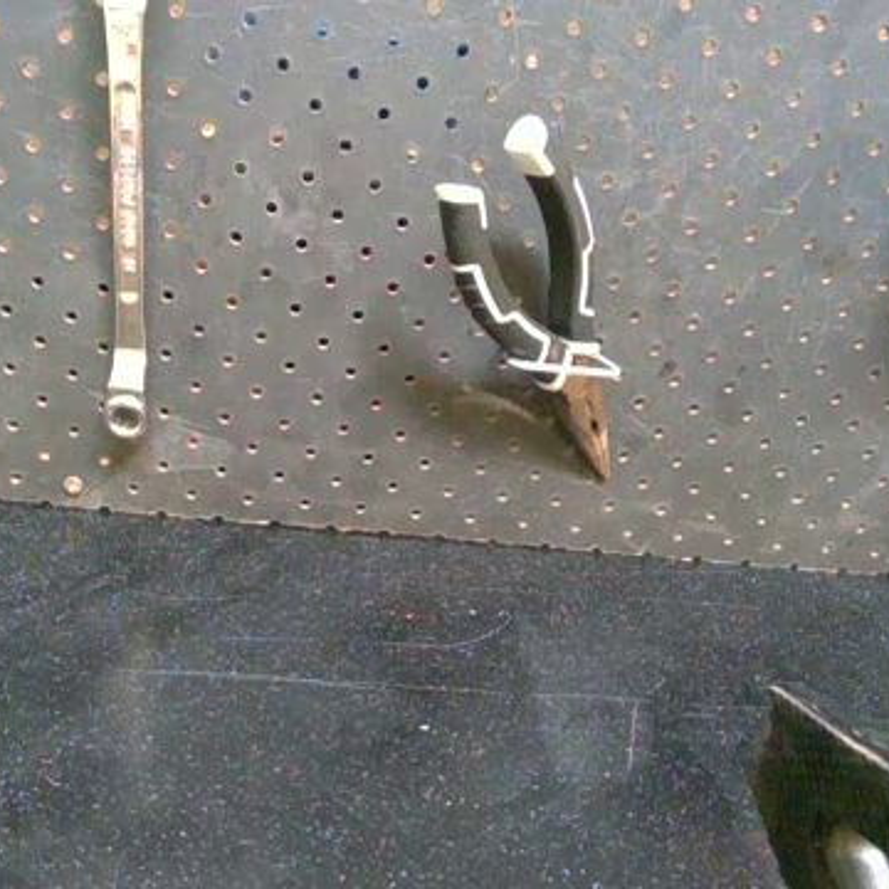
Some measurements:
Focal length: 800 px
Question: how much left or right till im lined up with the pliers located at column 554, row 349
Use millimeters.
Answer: 64 millimeters to the right.

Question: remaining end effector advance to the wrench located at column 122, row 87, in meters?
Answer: 0.237 meters.

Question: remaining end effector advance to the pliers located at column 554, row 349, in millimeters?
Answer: 225 millimeters.

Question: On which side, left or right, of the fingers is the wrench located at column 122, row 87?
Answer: Left.

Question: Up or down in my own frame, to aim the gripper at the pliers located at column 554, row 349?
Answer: Down.

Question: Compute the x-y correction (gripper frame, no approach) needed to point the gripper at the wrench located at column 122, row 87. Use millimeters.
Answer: 97 millimeters to the left / 62 millimeters up.

